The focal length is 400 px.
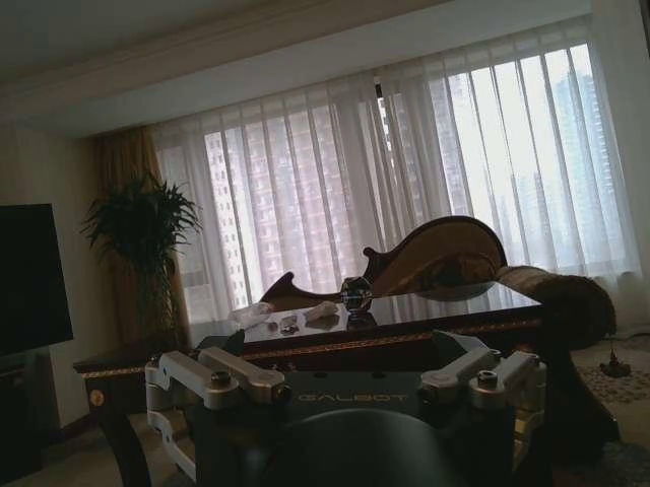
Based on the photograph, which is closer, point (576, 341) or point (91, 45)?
point (576, 341)

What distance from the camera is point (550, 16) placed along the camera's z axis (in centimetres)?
260.8

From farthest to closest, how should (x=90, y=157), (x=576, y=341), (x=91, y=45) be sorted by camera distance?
1. (x=90, y=157)
2. (x=91, y=45)
3. (x=576, y=341)

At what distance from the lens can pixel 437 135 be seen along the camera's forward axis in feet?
10.045

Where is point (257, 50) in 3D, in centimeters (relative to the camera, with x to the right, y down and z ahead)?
(-37.6, -116.3, 235.1)

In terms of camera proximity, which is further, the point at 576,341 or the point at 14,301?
the point at 14,301

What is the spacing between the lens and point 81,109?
2.655 metres

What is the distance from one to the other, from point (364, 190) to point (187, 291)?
1765 millimetres

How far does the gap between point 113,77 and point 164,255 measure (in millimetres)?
1193

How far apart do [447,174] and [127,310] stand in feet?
9.357

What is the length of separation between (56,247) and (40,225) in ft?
0.543

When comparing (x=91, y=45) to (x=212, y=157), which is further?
(x=212, y=157)

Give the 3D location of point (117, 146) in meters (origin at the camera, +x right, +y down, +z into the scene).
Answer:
(-1.728, -0.841, 3.354)

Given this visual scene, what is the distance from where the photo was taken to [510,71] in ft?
9.665

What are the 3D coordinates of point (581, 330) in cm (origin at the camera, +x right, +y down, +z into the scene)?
(101.0, 33.0, 152.2)

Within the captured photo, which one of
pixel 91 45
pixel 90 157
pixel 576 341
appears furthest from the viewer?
pixel 90 157

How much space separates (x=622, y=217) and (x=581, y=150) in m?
0.557

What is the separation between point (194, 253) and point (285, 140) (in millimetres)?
1249

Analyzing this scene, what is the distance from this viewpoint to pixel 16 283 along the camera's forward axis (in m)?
2.452

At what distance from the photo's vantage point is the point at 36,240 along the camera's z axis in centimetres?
253.8

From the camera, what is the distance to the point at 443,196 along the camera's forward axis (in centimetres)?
305.3

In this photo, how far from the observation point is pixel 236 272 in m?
3.350

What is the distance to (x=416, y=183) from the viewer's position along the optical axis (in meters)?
3.089
